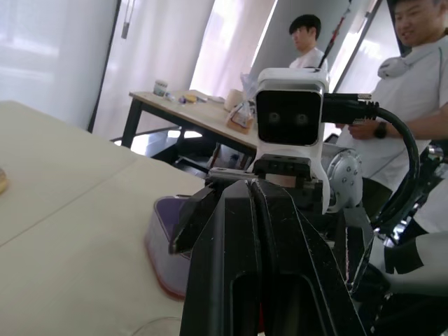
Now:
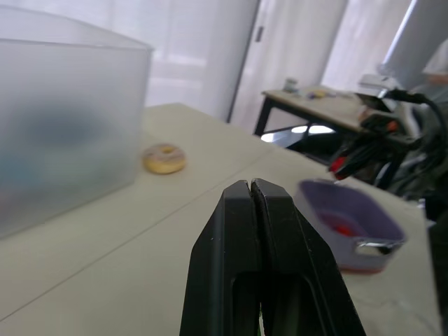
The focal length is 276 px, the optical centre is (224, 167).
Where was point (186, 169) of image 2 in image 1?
[9, 193]
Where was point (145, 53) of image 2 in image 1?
out of view
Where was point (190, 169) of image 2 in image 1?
[16, 192]
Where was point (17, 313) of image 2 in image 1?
out of view
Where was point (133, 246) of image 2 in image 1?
out of view
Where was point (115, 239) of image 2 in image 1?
out of view
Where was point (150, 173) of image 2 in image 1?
out of view
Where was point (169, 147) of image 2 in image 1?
out of view
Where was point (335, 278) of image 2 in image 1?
on the gripper
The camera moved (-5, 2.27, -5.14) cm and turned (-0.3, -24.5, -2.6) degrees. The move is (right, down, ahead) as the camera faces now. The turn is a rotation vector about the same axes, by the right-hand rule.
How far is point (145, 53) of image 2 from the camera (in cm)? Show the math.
In image 1: out of view, so can't triangulate
Depth ≈ 38.1 cm
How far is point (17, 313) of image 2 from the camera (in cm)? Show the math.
In image 1: out of view, so can't triangulate
Depth ≈ 25.5 cm
